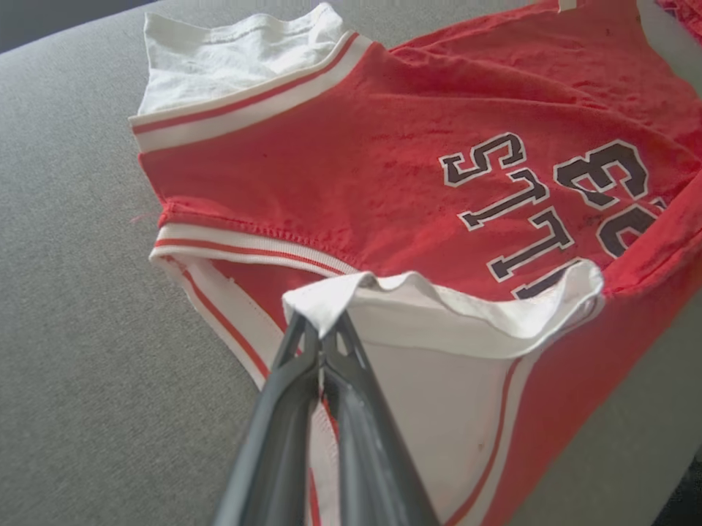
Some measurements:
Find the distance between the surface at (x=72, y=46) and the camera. approximately 21.6 cm
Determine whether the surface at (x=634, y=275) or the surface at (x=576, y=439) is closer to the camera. the surface at (x=576, y=439)
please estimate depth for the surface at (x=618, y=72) approximately 28.5 cm
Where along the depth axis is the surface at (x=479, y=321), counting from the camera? approximately 13.3 cm
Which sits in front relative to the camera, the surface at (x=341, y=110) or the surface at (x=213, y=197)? the surface at (x=213, y=197)
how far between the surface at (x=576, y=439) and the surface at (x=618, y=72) approximately 27.6 cm
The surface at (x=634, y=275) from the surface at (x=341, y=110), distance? approximately 19.1 cm
